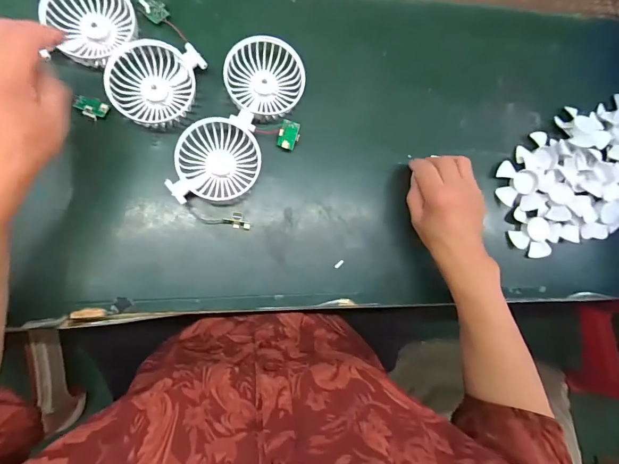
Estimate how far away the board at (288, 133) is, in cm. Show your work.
Edge pixels: (293, 121), (285, 150)
Physical span: about 3.5 cm
Apparent span = sqrt((293 - 285)^2 + (150 - 121)^2) = 30 px
Focal length: about 360 px
Distance from the camera = focal length * physical span / apparent span = 360 * 3.5 / 30 = 42.0 cm
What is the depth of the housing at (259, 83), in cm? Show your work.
Edge pixels: (252, 36), (252, 131)
Physical span: about 11.3 cm
Apparent span = 131 - 36 = 95 px
Distance from the camera = focal length * physical span / apparent span = 360 * 11.3 / 95 = 42.8 cm
